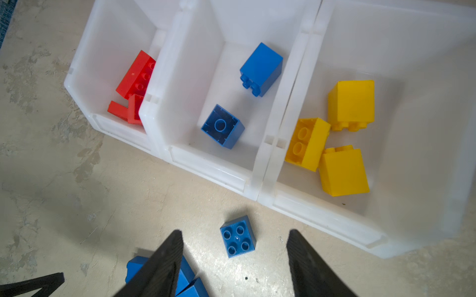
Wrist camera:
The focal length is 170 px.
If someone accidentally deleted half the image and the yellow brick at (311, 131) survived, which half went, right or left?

left

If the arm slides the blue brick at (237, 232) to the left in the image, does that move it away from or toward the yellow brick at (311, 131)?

away from

